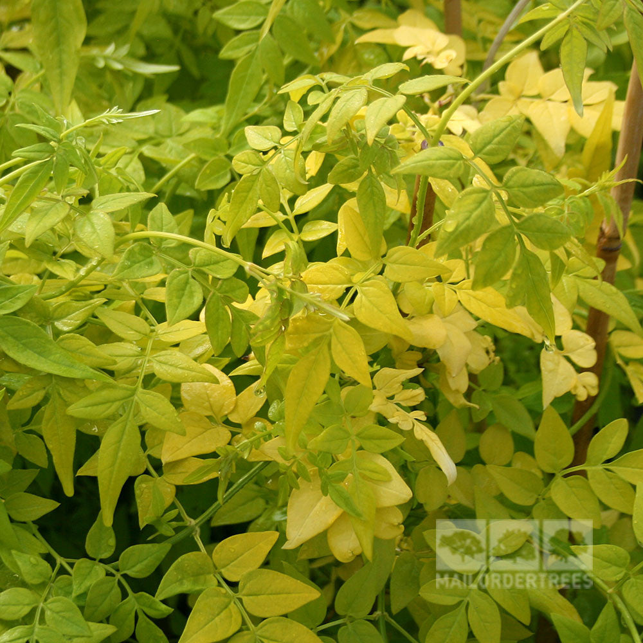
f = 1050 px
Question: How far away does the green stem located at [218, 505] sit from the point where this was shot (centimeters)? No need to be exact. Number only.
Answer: 42

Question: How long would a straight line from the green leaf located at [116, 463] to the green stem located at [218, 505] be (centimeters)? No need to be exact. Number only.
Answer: 6

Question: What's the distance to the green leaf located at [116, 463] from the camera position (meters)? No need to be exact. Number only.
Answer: 0.38

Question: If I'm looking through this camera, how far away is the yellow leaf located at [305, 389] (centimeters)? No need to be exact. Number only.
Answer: 36

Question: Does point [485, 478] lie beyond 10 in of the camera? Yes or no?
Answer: Yes

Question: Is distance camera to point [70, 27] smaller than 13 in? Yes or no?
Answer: No

